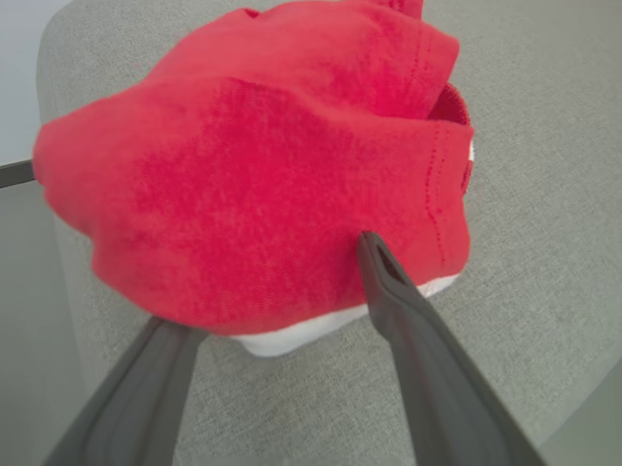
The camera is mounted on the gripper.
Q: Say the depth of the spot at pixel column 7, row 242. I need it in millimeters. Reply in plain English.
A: The spot at pixel column 7, row 242 lies at roughly 442 mm from the camera.
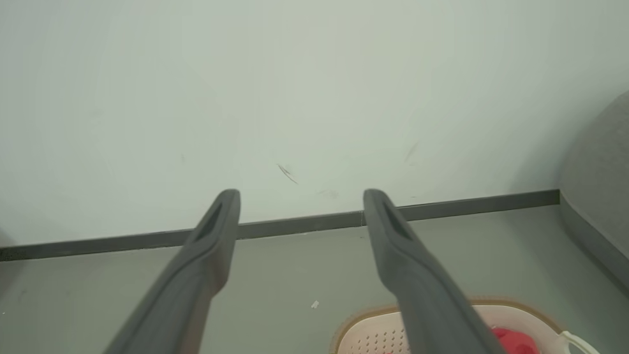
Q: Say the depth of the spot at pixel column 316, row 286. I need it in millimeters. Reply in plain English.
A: The spot at pixel column 316, row 286 lies at roughly 610 mm from the camera.
